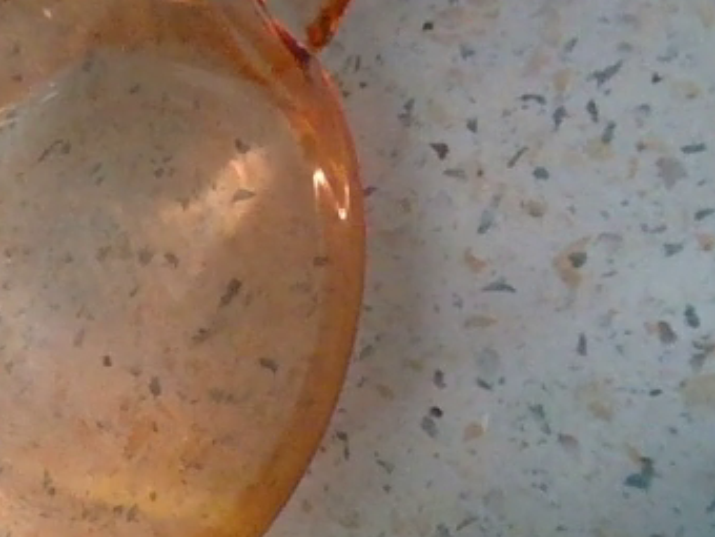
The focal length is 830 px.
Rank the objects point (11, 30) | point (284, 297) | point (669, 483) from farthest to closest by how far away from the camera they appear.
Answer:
point (11, 30), point (284, 297), point (669, 483)

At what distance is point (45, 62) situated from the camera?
0.474 feet

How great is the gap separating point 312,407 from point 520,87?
0.049 m

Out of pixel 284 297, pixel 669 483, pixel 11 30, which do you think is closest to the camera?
pixel 669 483

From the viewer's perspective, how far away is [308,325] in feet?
0.365

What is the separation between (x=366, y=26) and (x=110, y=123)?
0.148 ft

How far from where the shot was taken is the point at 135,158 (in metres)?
0.130

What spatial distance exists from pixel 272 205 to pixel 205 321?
0.019 m

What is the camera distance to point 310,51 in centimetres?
12.2

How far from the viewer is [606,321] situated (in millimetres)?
99

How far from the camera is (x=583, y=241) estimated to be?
0.335ft

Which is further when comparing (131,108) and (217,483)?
(131,108)

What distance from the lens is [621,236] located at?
0.330ft

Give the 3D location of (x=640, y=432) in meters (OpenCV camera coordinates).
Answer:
(0.031, 0.018, 0.094)

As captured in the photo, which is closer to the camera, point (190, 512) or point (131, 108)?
point (190, 512)

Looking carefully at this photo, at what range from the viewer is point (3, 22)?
0.493 ft

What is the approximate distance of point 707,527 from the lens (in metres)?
0.090

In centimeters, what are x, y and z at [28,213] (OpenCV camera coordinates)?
(-5.7, -1.0, 13.7)

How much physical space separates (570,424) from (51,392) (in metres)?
0.078

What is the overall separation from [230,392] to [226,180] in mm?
32

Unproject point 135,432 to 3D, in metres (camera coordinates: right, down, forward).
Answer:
(-0.032, 0.024, 0.116)

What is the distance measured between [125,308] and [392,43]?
0.181ft

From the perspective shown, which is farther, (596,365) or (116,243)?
(116,243)
